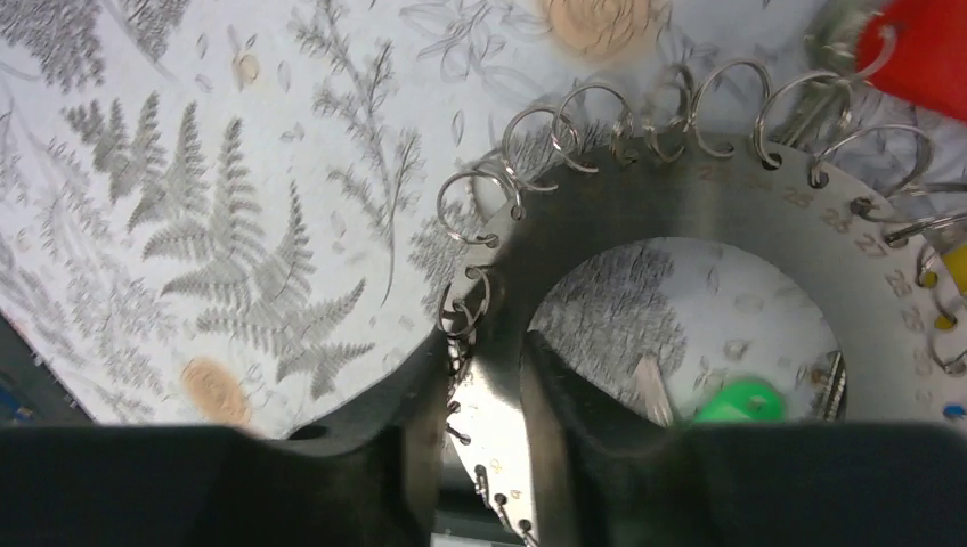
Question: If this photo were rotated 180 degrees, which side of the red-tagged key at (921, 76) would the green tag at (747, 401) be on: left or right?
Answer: right

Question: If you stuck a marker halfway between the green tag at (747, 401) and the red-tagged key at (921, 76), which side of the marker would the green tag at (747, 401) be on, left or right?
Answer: left

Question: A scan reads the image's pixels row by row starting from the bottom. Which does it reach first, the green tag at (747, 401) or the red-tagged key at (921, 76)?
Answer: the green tag

